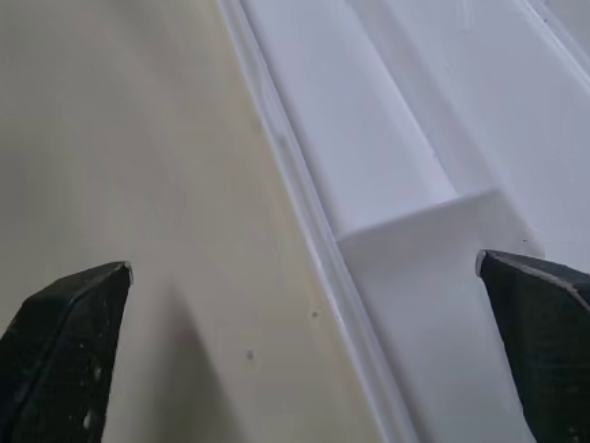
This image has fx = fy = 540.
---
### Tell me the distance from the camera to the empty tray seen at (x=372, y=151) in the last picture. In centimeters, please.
14.6

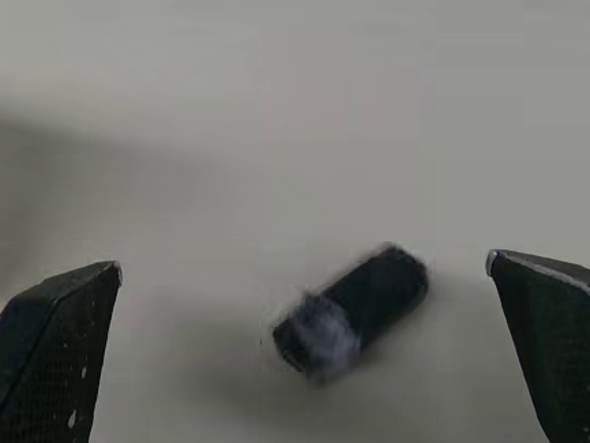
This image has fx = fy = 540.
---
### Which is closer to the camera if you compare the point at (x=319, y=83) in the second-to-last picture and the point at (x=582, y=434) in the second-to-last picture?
point at (x=582, y=434) in the second-to-last picture

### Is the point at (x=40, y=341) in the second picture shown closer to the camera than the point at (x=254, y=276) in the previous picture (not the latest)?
yes

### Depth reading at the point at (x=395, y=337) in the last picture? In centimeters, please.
12.8

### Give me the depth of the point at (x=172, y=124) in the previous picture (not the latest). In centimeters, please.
15.1

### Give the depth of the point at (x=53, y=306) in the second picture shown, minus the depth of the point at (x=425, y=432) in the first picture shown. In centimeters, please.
-3.7

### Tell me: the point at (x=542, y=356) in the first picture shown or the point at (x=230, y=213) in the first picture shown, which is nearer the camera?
point at (x=542, y=356) in the first picture shown

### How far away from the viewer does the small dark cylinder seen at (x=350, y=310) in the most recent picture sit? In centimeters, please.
12.3

